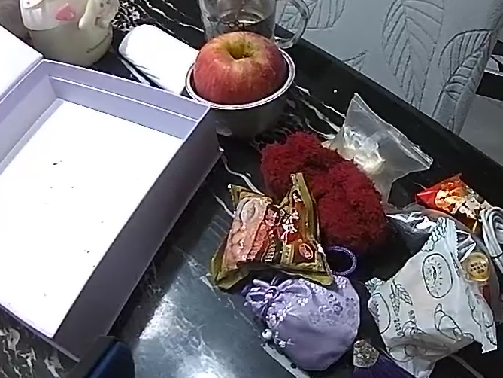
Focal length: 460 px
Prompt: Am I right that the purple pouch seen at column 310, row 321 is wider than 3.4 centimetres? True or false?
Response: true

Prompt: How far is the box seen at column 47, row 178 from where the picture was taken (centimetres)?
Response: 37.9

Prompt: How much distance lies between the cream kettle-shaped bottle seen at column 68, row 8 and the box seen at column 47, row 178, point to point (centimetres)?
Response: 17.5

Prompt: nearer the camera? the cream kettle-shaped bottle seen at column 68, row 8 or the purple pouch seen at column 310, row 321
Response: purple pouch

